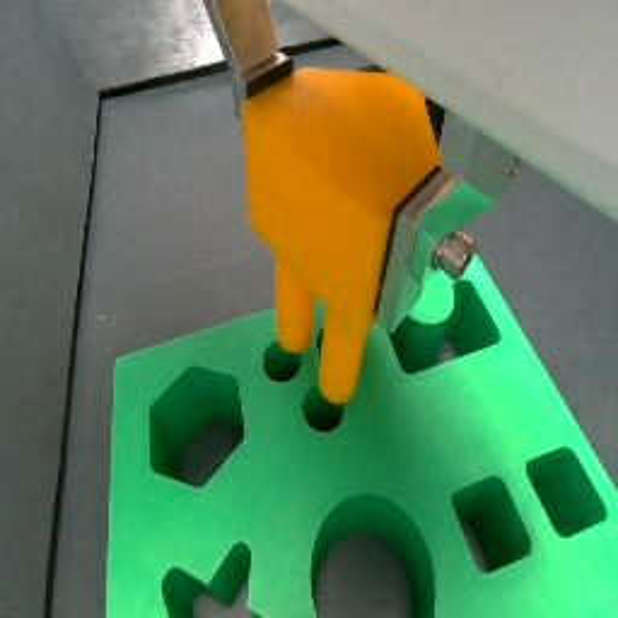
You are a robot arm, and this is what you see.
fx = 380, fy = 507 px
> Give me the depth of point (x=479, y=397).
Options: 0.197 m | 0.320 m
0.197 m
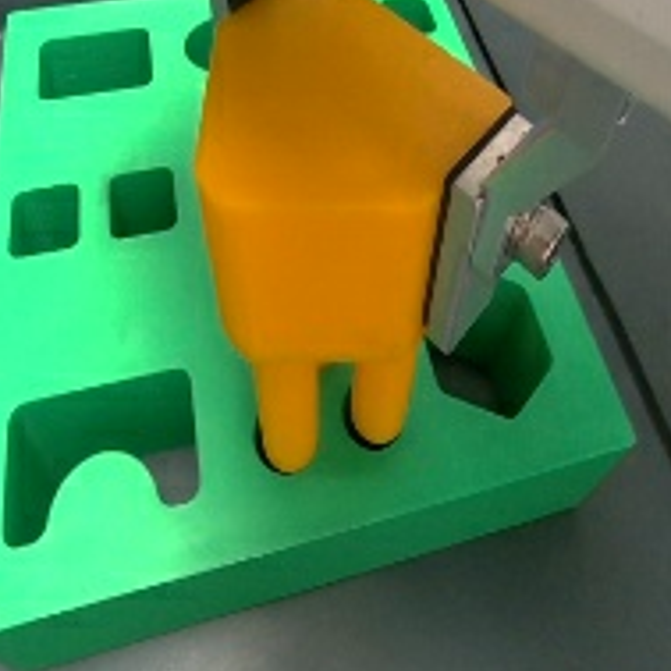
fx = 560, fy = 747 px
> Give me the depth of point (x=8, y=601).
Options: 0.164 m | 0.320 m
0.164 m
